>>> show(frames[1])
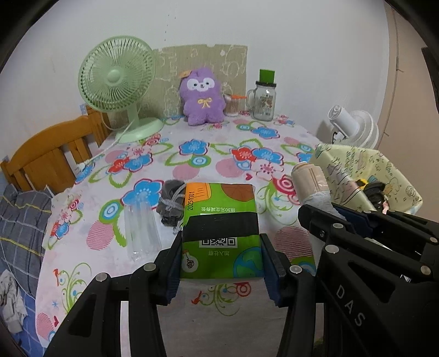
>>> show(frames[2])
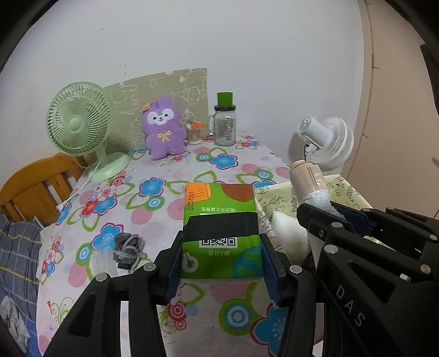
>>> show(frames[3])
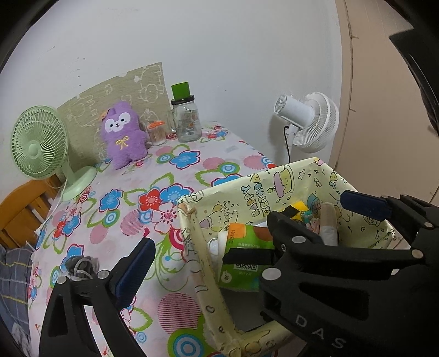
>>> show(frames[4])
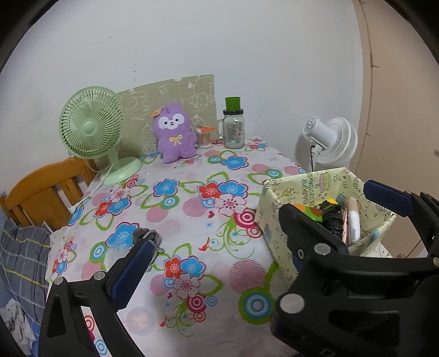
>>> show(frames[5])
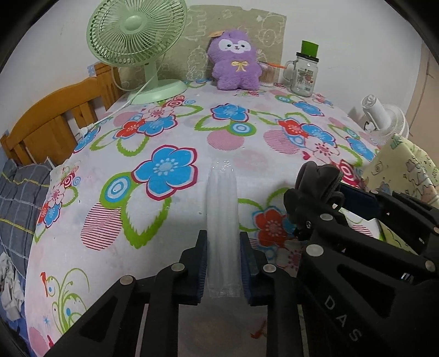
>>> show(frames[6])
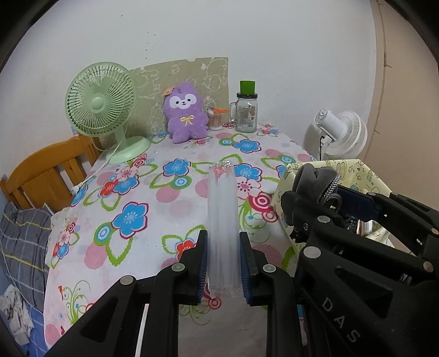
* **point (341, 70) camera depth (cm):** 58
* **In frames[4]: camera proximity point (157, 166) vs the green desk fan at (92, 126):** green desk fan at (92, 126)
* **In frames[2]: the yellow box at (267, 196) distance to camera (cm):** 24
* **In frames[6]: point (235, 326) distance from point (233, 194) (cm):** 17
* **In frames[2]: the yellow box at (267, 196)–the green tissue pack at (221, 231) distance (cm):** 16
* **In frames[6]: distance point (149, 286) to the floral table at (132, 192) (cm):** 34
